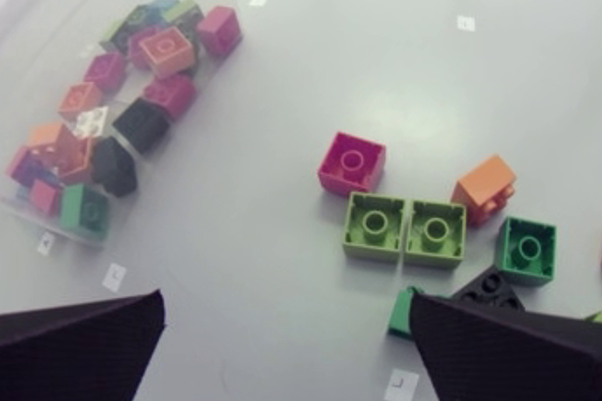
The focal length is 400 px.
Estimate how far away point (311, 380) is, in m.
0.201
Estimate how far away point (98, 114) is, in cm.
21.5
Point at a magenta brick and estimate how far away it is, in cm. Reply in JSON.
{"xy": [349, 169], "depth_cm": 22.8}
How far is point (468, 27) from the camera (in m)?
0.284
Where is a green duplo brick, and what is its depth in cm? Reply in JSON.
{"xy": [529, 237], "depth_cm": 18.7}
